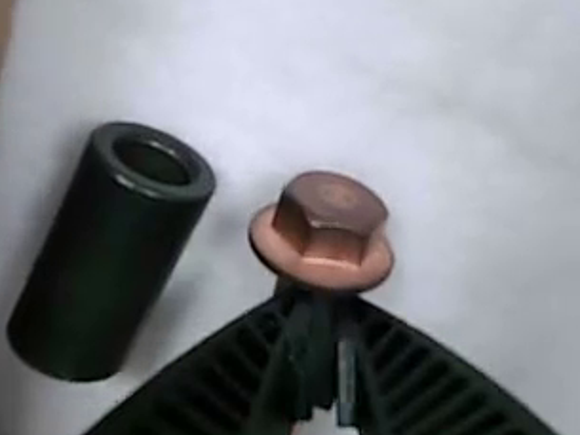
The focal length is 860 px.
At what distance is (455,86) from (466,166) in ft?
0.04

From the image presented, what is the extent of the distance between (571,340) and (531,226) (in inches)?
0.83

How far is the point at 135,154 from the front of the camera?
118mm

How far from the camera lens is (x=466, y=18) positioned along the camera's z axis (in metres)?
0.11

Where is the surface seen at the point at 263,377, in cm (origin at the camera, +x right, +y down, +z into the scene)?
(-0.3, 2.0, 10.8)

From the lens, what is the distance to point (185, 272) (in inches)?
5.15

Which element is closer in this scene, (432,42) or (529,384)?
(432,42)

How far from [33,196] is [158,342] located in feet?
0.10

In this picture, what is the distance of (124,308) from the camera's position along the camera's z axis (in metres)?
0.12

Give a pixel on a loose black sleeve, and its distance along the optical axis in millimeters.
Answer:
(111, 253), 115 millimeters

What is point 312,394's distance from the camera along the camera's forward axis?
0.395 ft

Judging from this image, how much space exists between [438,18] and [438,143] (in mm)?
18

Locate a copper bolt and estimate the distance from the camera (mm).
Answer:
[324,232], 115 mm

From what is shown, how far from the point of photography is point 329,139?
11.9 cm

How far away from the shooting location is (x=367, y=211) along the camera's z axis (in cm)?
11.9

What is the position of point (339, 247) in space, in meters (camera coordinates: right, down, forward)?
(0.007, 0.004, 0.116)

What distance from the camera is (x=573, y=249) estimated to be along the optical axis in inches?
4.83
